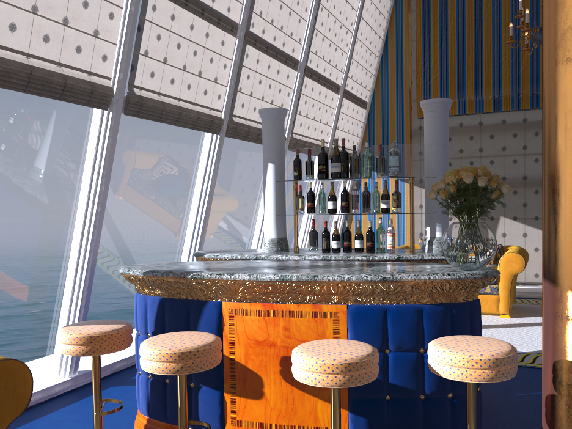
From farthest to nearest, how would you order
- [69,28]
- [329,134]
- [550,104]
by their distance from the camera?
[329,134] > [69,28] > [550,104]

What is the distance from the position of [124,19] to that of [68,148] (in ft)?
70.7

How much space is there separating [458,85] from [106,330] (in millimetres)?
7408

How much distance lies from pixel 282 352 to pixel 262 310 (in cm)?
25

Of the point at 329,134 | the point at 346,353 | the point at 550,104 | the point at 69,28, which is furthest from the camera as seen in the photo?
the point at 329,134

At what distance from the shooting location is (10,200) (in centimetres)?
2229

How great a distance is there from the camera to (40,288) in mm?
23340

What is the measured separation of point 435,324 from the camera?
2798 millimetres

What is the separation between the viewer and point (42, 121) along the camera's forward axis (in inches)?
921

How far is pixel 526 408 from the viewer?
12.1 ft

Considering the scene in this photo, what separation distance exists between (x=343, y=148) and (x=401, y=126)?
216 inches

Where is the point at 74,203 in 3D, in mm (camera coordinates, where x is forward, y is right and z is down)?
(23954, -9221, -487)

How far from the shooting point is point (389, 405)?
2.81 metres

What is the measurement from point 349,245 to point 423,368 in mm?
1373

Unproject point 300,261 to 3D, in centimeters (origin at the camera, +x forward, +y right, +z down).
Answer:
(349, 9, 31)

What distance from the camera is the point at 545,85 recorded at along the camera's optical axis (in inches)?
109

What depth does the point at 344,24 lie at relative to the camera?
765 cm

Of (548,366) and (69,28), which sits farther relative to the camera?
(69,28)

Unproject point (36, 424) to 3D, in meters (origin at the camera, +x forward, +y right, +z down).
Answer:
(3.64, -1.66, 1.40)

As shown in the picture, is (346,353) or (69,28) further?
(69,28)

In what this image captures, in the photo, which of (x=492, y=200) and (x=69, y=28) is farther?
(x=69, y=28)

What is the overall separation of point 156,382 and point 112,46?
7.79 ft

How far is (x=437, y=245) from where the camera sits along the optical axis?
3960 mm
